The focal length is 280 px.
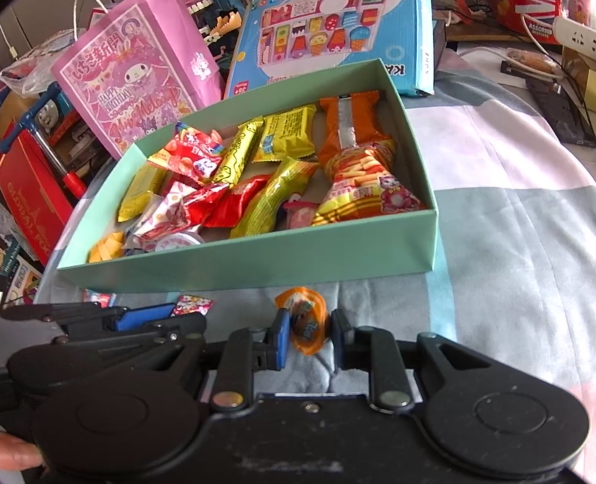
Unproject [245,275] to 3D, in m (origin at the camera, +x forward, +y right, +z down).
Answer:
(0.195, -0.036, 0.023)

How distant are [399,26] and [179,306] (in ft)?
1.350

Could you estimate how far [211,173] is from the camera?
0.950ft

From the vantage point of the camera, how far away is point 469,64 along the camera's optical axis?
1.132 feet

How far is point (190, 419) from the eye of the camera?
0.153 feet

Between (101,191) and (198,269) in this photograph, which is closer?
(198,269)

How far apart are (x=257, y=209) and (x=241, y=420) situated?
7.15 inches

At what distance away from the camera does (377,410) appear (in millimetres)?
52

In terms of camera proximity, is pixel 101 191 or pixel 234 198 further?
pixel 101 191

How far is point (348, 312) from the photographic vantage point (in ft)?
0.573

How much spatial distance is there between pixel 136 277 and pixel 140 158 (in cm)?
27.4

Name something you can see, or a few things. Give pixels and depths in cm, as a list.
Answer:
- box (261, 262): 17.8 cm
- orange jelly cup (306, 323): 14.2 cm

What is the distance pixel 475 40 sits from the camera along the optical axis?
15.51 inches

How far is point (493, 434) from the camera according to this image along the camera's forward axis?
1.41 inches

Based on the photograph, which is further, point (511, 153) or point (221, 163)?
point (221, 163)

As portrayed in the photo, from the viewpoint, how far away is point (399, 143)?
247mm

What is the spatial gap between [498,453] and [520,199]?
21.5 centimetres

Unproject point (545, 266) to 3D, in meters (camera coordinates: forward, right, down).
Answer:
(0.139, 0.169, 0.016)
